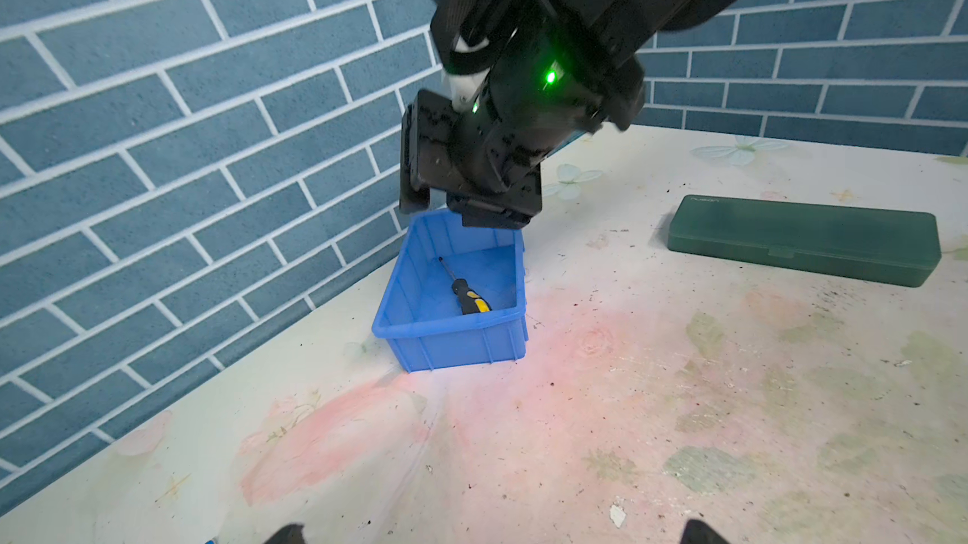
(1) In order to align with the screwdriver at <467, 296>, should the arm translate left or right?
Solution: left
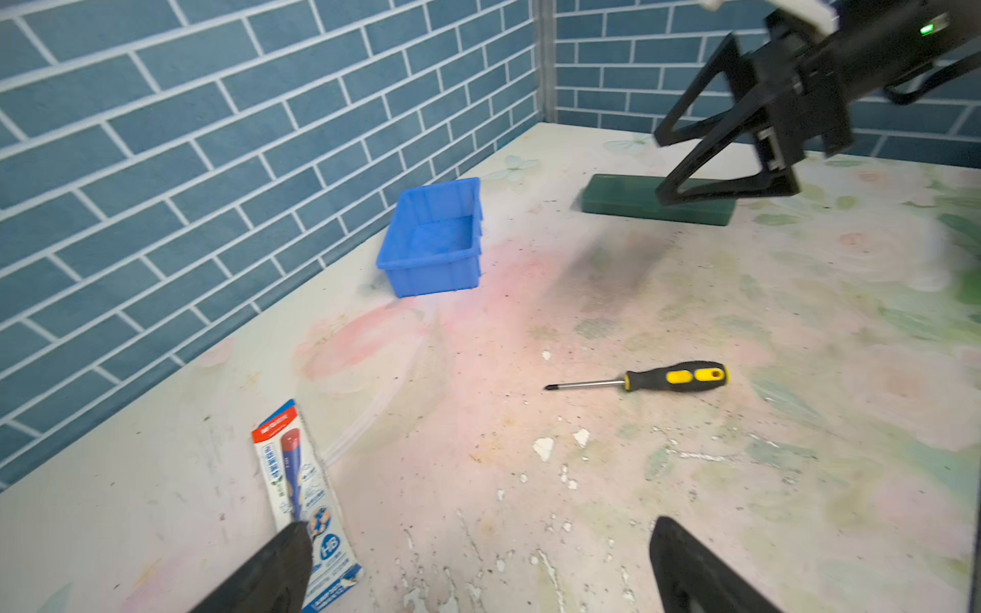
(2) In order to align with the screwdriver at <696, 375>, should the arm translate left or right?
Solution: right
